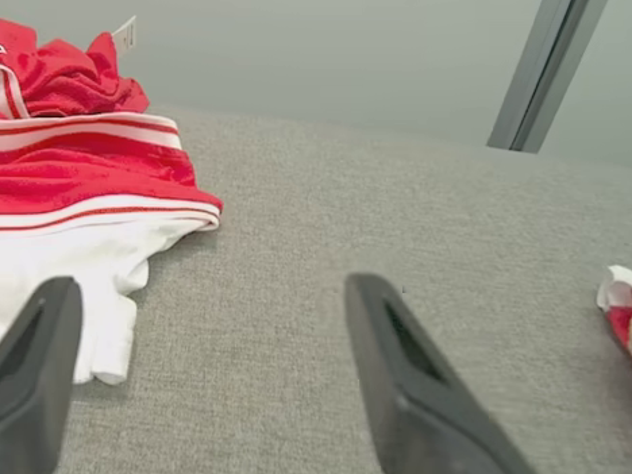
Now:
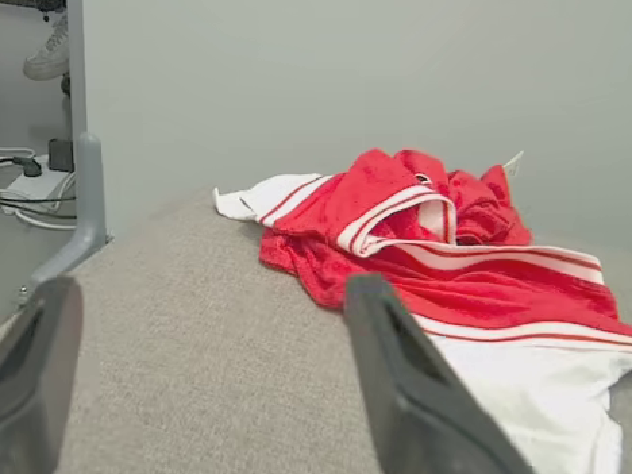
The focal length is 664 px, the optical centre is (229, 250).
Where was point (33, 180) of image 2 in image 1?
out of view
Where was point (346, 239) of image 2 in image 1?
out of view
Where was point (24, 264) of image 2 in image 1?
out of view
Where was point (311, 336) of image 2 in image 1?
out of view
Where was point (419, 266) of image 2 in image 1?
out of view
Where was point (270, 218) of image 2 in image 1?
out of view
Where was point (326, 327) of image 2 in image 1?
out of view
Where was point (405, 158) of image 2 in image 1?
out of view
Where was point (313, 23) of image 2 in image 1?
out of view
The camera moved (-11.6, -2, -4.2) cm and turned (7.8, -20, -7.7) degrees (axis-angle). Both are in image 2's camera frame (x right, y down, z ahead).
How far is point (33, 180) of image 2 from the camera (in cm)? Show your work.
In image 1: out of view, so can't triangulate
Depth: about 142.0 cm
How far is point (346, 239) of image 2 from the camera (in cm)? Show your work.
In image 1: out of view, so can't triangulate
Depth: about 38.6 cm
